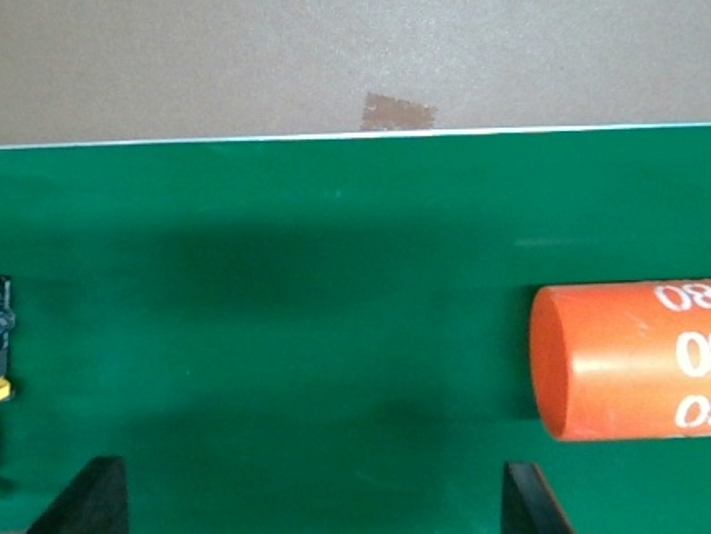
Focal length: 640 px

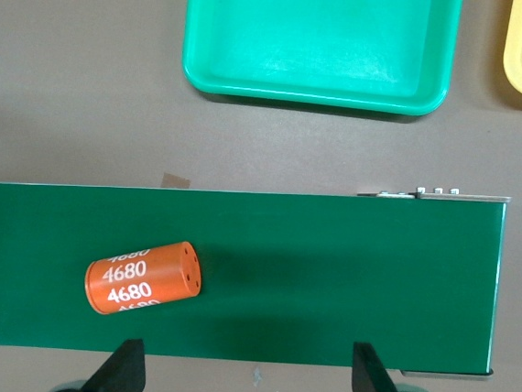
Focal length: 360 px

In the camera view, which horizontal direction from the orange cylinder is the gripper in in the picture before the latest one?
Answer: left
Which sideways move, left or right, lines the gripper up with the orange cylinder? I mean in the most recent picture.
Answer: left
